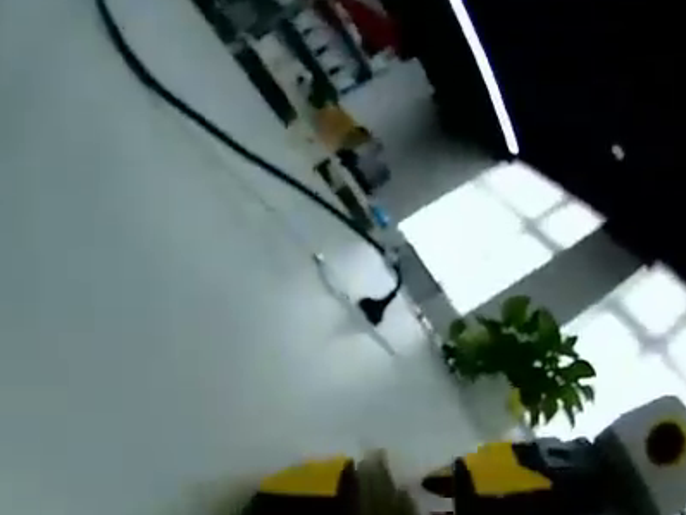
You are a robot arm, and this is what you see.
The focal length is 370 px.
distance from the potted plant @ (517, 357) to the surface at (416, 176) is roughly 4.2m
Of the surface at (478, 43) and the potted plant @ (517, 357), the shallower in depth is the potted plant @ (517, 357).
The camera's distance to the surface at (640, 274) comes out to 2.3m.
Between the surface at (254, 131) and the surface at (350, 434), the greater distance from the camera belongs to the surface at (254, 131).
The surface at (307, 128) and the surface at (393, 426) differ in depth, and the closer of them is the surface at (393, 426).
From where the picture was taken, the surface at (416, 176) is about 4.8m away.
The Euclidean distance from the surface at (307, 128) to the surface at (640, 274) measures 3.0m.
